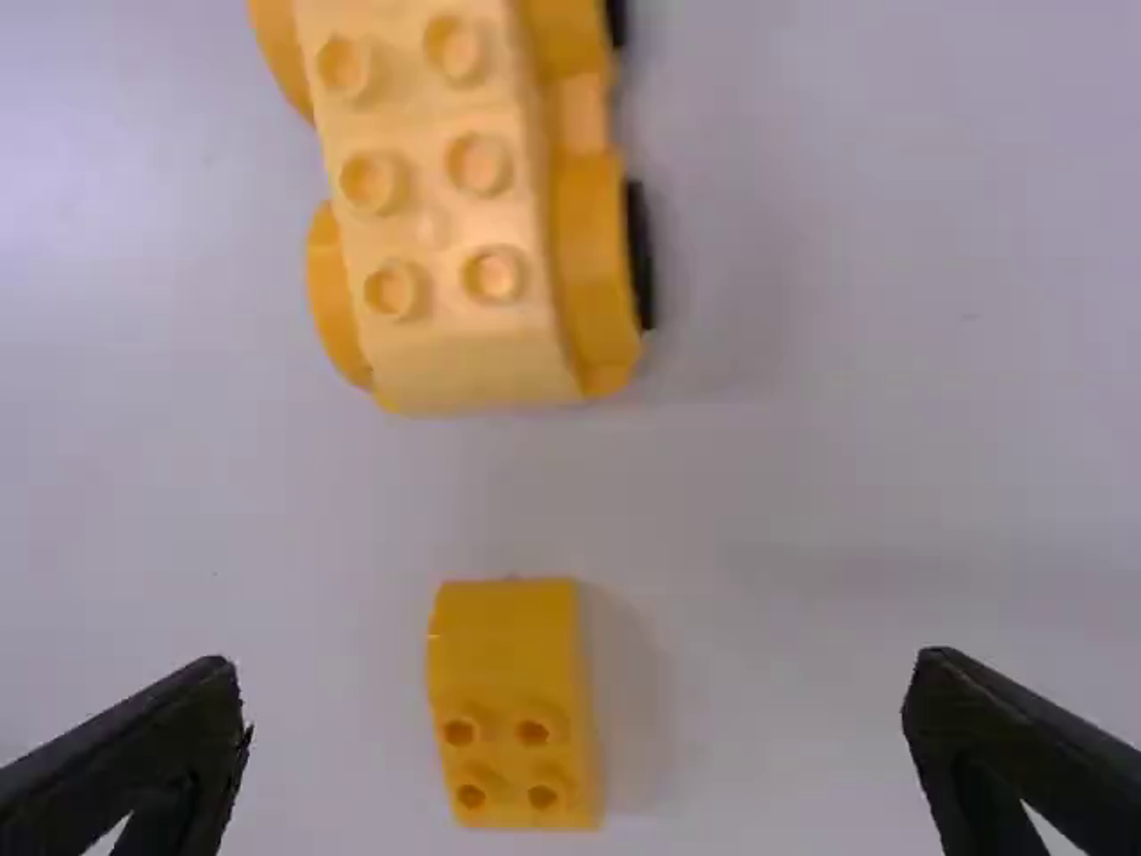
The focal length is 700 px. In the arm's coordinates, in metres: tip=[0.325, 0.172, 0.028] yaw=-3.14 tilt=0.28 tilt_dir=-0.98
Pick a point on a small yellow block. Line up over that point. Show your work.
Small yellow block: at (519, 705)
Spot straight below the gripper: (623, 528)
Error right in the image ≈ -0.020 m
Error up in the image ≈ -0.032 m
Image right, in the arm's axes = (cos(yaw), sin(yaw)) = (cos(-3.14), sin(-3.14)) = (-1.000, -0.002)
Image up, in the arm's axes = (-sin(yaw), cos(yaw)) = (0.002, -1.000)
Move = error right × image right + error up × image up = -0.020 × (-1.000, -0.002) + (-0.032) × (0.002, -1.000) = (0.020, 0.032) m
Target = tip + move = (0.325, 0.172) + (0.020, 0.032) = (0.345, 0.204) m
Distance to move = √(0.020² + 0.032²) = 0.038 m
Lined up before the move (within 0.02 m)? 0.038 ≥ 0.02, so no
